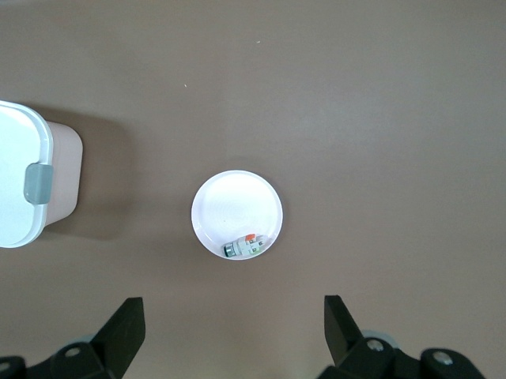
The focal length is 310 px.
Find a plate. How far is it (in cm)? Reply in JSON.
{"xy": [236, 205], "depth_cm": 63.1}
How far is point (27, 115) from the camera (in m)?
0.474
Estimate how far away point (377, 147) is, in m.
0.610
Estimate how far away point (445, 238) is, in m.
0.623
